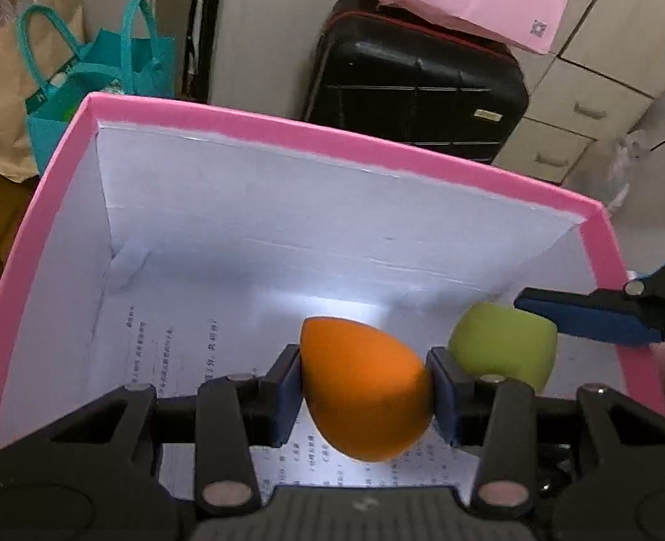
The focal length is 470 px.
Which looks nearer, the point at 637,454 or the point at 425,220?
the point at 637,454

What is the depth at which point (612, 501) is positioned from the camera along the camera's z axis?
5.2cm

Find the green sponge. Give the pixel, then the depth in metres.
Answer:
(503, 341), 0.147 metres

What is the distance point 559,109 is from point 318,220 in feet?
3.410

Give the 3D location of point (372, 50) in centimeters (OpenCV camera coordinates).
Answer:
(5.7, -32.9, 65.4)

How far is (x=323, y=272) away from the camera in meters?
0.223

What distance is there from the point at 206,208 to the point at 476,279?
5.21 inches

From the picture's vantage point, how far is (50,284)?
126mm

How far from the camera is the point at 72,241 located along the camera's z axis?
14.2 centimetres

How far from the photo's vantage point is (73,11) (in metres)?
0.715

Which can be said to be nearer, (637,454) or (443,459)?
(637,454)

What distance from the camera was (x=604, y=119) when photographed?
1012 mm

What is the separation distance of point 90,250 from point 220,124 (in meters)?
0.072

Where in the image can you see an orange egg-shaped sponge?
[365,390]

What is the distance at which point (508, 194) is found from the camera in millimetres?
175

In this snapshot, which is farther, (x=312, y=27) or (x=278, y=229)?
(x=312, y=27)

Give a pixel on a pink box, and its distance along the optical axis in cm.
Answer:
(331, 138), 15.4 cm

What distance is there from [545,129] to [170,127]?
3.694 ft

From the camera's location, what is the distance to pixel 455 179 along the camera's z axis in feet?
0.553

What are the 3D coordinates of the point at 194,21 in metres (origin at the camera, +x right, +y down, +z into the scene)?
(-0.290, -0.503, 0.843)

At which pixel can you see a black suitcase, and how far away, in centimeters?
(413, 78), 67.5 centimeters
